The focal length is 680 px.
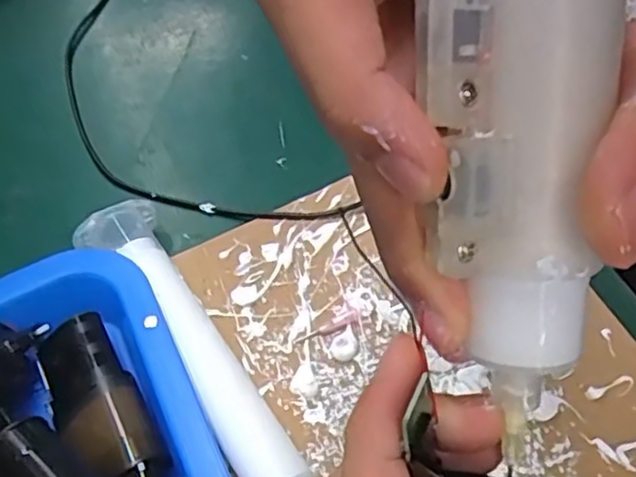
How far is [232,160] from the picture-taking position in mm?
383

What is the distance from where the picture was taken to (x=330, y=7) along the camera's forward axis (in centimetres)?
11.1

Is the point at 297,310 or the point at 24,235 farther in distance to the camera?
the point at 24,235

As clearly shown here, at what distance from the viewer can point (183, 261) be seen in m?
0.344

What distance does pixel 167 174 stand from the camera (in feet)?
1.252

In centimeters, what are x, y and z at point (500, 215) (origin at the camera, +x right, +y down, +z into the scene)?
(3.2, -0.4, 12.0)

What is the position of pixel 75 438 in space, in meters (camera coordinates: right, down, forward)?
(-0.098, 0.080, 0.275)

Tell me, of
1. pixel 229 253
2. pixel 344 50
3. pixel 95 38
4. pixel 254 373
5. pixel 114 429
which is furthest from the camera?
pixel 95 38

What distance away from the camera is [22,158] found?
1.311 feet

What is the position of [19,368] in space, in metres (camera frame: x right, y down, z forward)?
(-0.129, 0.056, 0.295)

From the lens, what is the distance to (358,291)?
0.323 metres

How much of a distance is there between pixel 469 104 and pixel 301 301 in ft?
0.710

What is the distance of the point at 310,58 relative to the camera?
11.2 cm

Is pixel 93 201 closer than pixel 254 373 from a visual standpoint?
No

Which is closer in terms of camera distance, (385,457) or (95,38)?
(385,457)

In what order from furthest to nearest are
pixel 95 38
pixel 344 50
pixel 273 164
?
pixel 95 38 → pixel 273 164 → pixel 344 50

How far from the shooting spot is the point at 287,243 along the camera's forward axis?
34.3 cm

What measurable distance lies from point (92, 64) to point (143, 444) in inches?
10.59

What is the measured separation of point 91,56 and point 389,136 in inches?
15.00

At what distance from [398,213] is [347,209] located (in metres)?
0.216

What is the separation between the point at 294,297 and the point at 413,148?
219mm

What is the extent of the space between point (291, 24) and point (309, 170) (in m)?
0.259

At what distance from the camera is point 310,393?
297 millimetres
